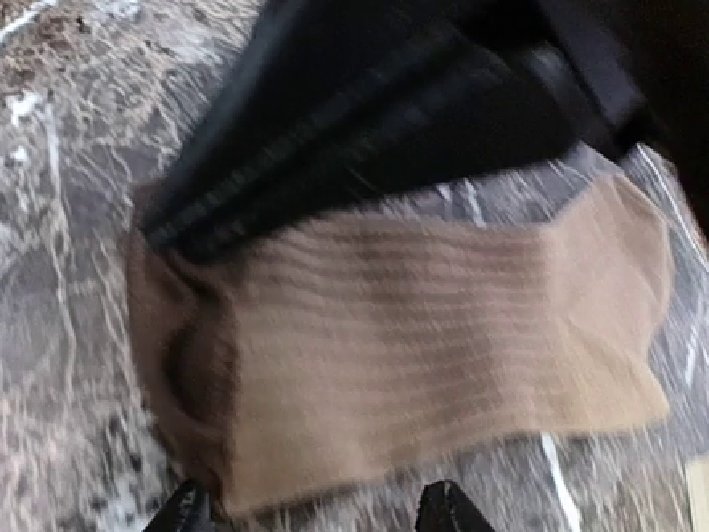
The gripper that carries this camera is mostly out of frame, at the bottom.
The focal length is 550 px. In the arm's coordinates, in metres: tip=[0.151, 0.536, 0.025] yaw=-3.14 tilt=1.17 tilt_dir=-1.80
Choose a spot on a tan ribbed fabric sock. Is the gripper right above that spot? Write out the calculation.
Tan ribbed fabric sock: at (359, 347)
Where the gripper would land: (281, 517)
Gap right in the image ≈ 0.018 m
Gap up in the image ≈ 0.043 m
Image right, in the arm's axes = (cos(yaw), sin(yaw)) = (cos(-3.14), sin(-3.14)) = (-1.000, -0.002)
Image up, in the arm's axes = (-sin(yaw), cos(yaw)) = (0.002, -1.000)
Move = gap right × image right + gap up × image up = 0.018 × (-1.000, -0.002) + 0.043 × (0.002, -1.000) = (-0.018, -0.043) m
Goal = tip + move = (0.151, 0.536) + (-0.018, -0.043) = (0.133, 0.493) m
Distance to move = √((-0.018)² + (-0.043)²) = 0.047 m
Lined up (within 0.02 m)? 0.047 ≥ 0.02, so no
